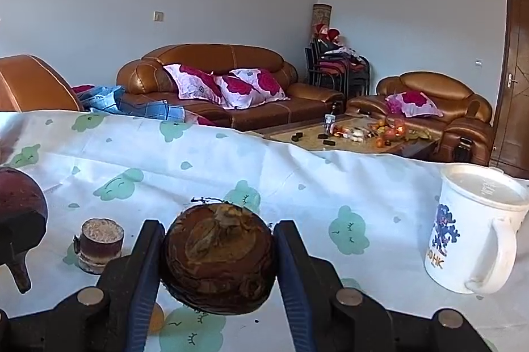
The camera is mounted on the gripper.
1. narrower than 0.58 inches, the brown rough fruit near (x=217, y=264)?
no
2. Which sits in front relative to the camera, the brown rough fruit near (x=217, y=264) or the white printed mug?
brown rough fruit
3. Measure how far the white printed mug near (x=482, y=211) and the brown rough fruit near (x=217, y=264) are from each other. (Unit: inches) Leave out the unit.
9.3
